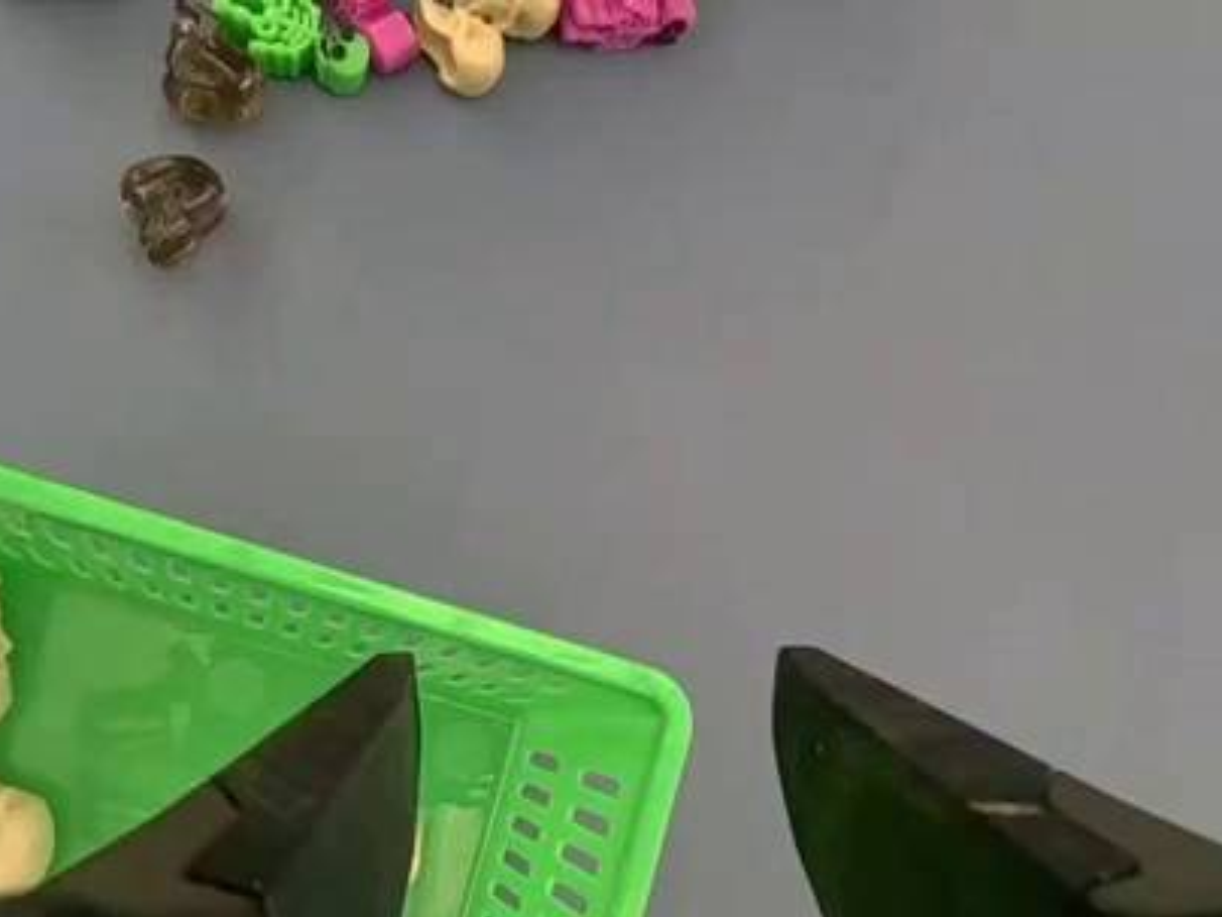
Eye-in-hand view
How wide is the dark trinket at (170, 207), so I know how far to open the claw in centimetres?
2.2
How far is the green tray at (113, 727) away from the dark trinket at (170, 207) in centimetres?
10.8
